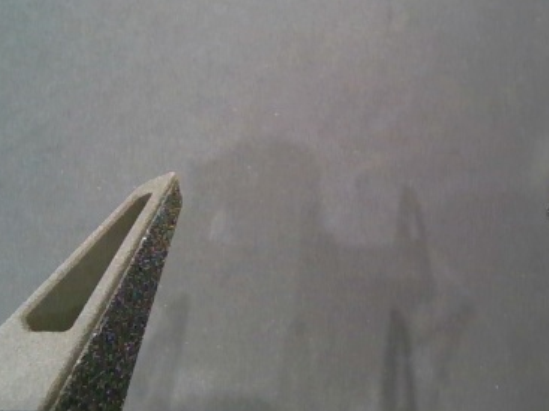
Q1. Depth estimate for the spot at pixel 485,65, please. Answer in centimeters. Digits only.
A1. 28.7

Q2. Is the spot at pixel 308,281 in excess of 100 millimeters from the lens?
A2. Yes

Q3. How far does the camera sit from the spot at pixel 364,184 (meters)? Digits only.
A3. 0.251

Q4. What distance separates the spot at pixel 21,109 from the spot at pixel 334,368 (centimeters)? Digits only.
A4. 19.4

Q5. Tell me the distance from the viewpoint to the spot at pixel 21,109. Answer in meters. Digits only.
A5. 0.248

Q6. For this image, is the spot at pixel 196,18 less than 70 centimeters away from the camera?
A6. Yes

